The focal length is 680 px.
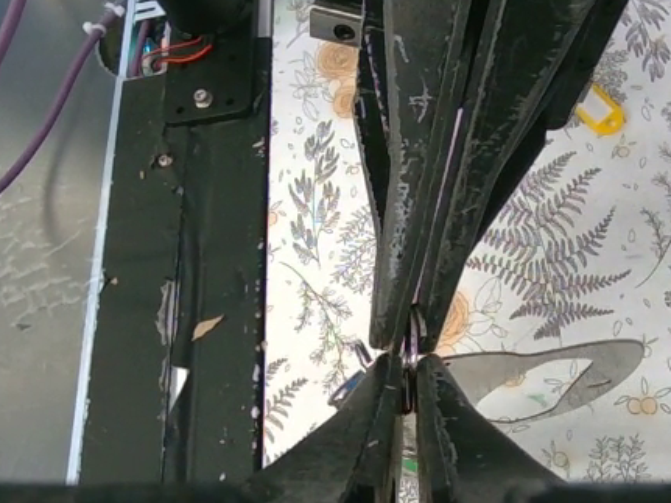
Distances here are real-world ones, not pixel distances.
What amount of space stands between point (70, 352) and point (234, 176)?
0.165 meters

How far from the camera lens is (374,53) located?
0.172m

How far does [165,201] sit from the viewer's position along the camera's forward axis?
50.5 centimetres

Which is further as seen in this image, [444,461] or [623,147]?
[623,147]

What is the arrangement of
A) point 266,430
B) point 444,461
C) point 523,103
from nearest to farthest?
point 444,461
point 523,103
point 266,430

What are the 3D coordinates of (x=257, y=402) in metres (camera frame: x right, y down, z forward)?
(-0.048, 0.096, 0.430)

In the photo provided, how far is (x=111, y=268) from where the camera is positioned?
49.7 cm

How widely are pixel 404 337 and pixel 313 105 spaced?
38.3cm

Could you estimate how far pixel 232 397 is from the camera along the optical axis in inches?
17.12

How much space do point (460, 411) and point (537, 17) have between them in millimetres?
76

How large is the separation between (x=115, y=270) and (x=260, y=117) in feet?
0.495

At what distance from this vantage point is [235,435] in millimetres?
425

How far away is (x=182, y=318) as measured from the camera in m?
0.466

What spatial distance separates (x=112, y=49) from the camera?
0.582 meters

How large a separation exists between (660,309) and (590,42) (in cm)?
26.5

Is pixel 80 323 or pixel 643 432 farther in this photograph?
pixel 80 323

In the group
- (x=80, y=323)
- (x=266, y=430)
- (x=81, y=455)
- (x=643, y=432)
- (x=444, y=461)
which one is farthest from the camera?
(x=80, y=323)

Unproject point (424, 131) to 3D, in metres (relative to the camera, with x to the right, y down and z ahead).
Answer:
(0.018, -0.024, 0.135)

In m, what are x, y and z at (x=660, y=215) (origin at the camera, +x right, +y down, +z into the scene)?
(0.201, -0.022, 0.397)

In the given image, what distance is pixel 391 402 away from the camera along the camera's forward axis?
11.5 centimetres

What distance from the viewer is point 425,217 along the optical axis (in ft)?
0.450

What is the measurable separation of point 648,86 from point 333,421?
412 mm

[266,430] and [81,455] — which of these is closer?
[266,430]
